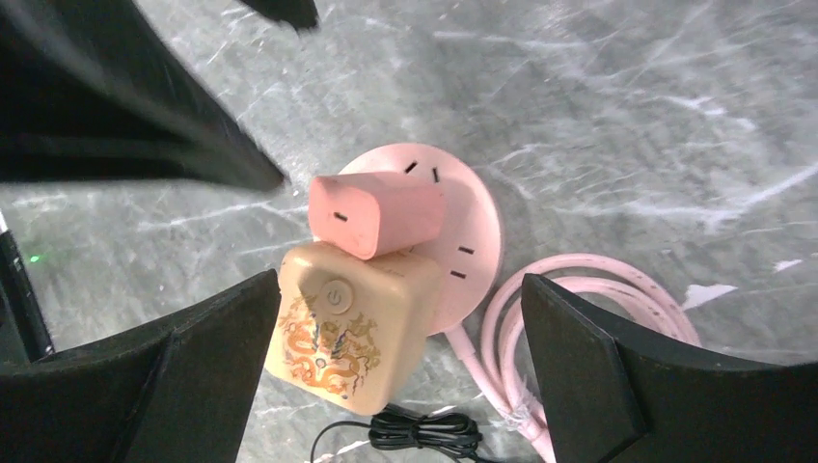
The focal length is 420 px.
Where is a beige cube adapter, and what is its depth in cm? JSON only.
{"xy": [356, 313], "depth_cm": 15.7}
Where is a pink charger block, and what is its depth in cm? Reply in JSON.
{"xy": [376, 214], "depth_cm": 15.8}
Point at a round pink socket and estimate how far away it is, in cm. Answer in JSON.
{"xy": [467, 246], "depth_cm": 20.7}
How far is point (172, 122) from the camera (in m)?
0.10
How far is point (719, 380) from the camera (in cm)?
5.2
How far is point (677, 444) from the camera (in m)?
0.06
